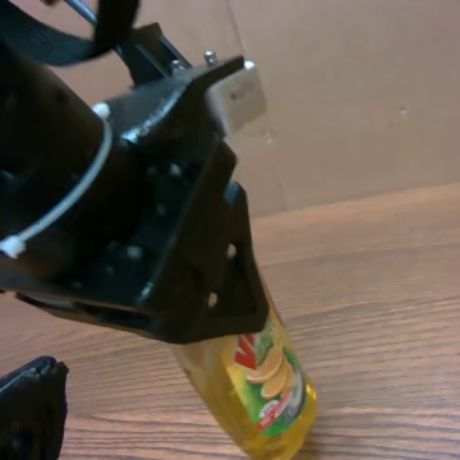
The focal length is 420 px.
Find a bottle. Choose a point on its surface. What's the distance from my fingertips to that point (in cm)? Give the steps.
Where the fingertips would meet: at (280, 380), depth ≈ 9.5 cm
Bottle: at (243, 369), depth ≈ 19.9 cm
Forward = object depth − fingertip depth = 19.9 − 9.5 = 10.4 cm
Right of the fingertips ≈ -1.8 cm
Down from the fingertips ≈ 3.3 cm
Distance = √(forward² + right² + down²) = √(10.4² + (-1.8)² + 3.3²) = 11.1 cm
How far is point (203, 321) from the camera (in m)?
0.148
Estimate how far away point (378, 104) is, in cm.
55.2
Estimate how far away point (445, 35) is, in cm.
49.7
